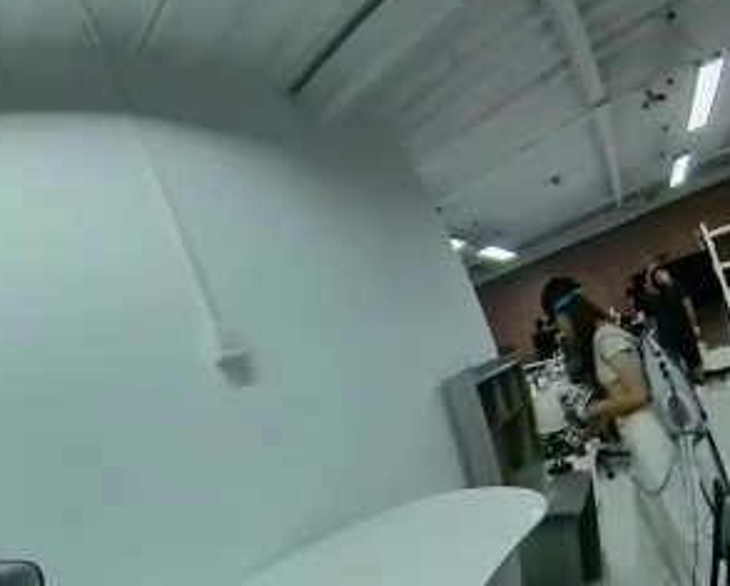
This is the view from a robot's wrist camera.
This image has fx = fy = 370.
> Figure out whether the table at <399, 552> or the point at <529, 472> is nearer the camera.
the table at <399, 552>
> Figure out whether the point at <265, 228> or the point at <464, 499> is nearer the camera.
the point at <464, 499>
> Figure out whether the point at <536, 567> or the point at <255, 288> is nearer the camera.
the point at <255, 288>
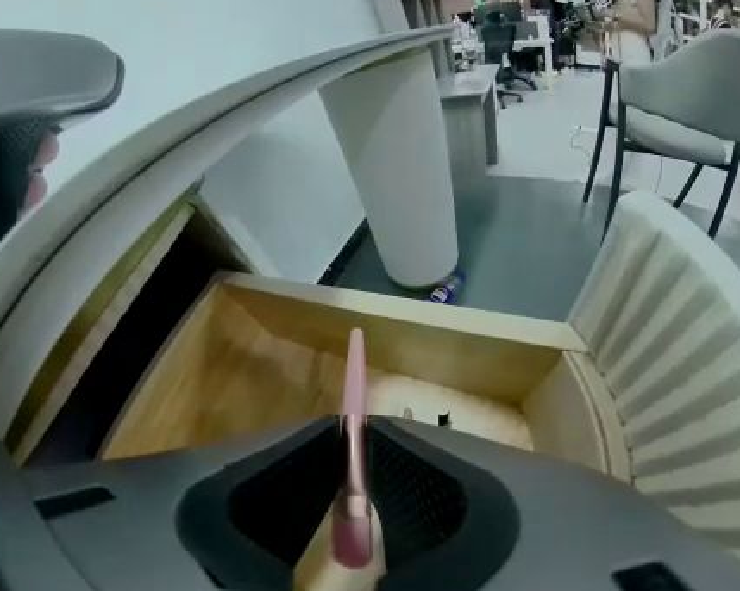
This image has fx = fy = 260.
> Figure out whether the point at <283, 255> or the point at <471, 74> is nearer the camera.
the point at <283, 255>
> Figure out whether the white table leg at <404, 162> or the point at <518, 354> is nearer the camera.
the point at <518, 354>
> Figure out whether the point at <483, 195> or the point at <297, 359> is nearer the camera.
the point at <297, 359>
